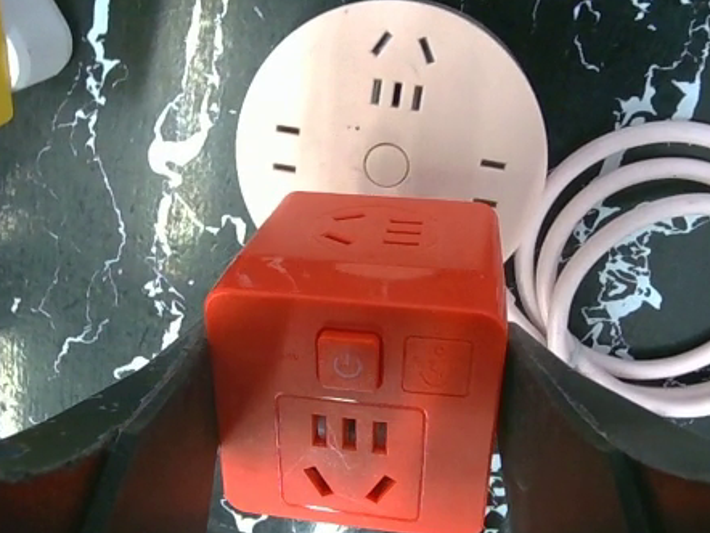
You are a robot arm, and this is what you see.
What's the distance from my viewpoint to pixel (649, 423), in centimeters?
9 centimeters.
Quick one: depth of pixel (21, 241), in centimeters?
Approximately 27 centimeters.
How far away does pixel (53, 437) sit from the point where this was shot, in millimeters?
The camera is 80 millimeters from pixel (53, 437).
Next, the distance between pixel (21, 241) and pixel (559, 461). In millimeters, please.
About 251 millimeters.
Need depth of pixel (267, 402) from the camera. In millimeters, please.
Approximately 127 millimeters.
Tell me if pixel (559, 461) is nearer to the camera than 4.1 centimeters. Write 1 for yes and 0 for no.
0
